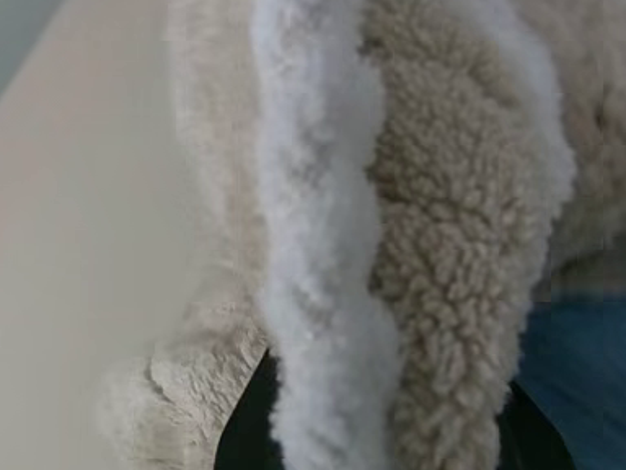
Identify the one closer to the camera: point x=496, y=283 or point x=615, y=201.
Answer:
point x=496, y=283
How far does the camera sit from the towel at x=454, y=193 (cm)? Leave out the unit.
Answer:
6.1
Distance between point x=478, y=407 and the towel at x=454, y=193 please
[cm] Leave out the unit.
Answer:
2.0
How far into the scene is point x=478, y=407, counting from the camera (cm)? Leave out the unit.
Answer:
6.1
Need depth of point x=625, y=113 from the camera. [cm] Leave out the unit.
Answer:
7.9
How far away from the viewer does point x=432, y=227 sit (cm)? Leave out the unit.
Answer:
6.1
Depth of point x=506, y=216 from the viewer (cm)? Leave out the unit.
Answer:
6.1
